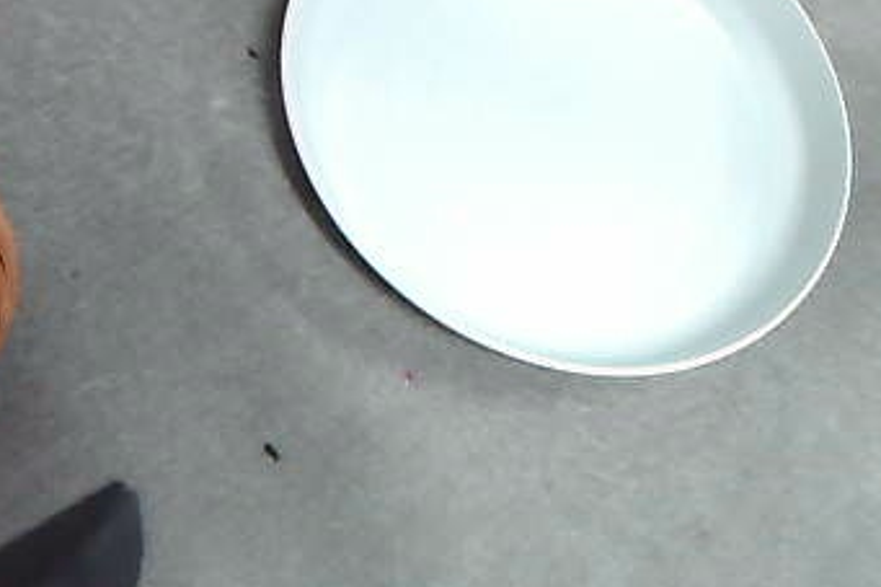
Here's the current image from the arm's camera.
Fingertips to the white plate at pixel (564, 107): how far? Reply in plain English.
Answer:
The distance separating the white plate at pixel (564, 107) from the fingertips is 0.265 m.
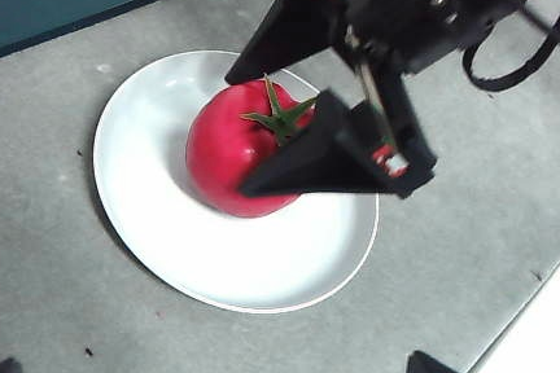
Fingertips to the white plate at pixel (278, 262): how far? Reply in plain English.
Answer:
The distance separating the white plate at pixel (278, 262) from the fingertips is 0.244 m.
